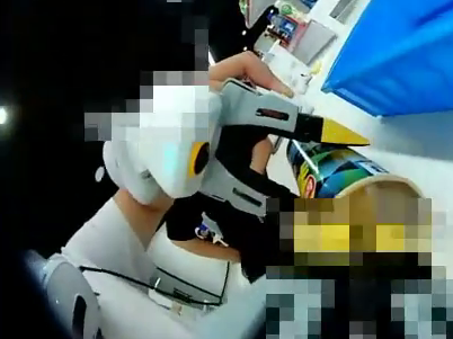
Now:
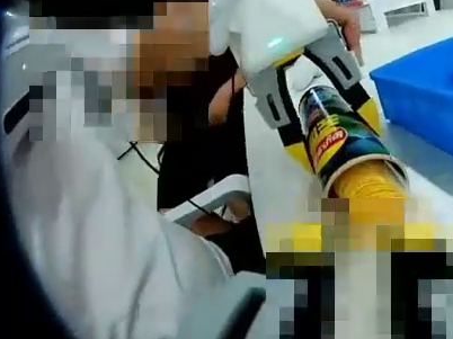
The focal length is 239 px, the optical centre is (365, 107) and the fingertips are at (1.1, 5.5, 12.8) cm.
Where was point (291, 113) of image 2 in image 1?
[270, 189]
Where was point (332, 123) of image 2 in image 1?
[304, 175]
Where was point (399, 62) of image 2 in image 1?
[344, 52]
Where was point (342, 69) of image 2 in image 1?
[272, 115]
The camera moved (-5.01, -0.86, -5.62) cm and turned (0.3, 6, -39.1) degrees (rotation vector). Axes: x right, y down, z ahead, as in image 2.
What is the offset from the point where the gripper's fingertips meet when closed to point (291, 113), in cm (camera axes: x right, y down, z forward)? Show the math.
Match in image 1: (270, 189)
Lens distortion: too large to triangulate
Estimated depth ≈ 22.5 cm
Right of the camera ≈ -7.3 cm
Down from the camera ≈ 0.6 cm
From the fingertips = (right, down, depth) − fingertips = (-7.3, 0.6, 22.5) − (1.1, 5.5, 12.8) = (-8.4, -4.9, 9.7) cm
Between the fingers? no
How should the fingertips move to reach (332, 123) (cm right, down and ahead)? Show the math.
Match in image 1: (304, 175)
Lens distortion: small
Corrected for the turn = (304, 175) rotated by (-0.3, -6, 39.1) degrees = (247, 115)
Parallax in x = 247 − 332 = -85 px
Pixels from centre = 247 − 365 = -118 px
Depth = (focal length × move right − pixels from centre × move ahead) / parallax = (239 × (-5.01) − (-118) × (-5.62)) / (-85) = (-1197.39 − 663.16) / (-85) = -1860.55 / (-85) = 21.9 cm
Right of the camera = (x − centre x) × depth / focal length = (332 − 365) × 21.9 / 239 = -3.0 cm
Down from the camera = (y − centre y) × depth / focal length = (123 − 107) × 21.9 / 239 = 1.5 cm
From the fingertips = (right, down, depth) − fingertips = (-3.0, 1.5, 21.9) − (1.1, 5.5, 12.8) = (-4.1, -4.0, 9.1) cm
Between the fingers? no
